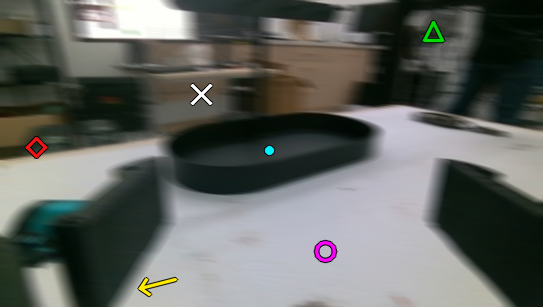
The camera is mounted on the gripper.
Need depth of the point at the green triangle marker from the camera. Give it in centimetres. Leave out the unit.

281.6

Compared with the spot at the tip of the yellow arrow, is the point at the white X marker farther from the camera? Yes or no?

Yes.

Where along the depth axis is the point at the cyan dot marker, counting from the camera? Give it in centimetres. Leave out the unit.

39.1

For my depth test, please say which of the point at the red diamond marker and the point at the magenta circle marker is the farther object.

point at the red diamond marker

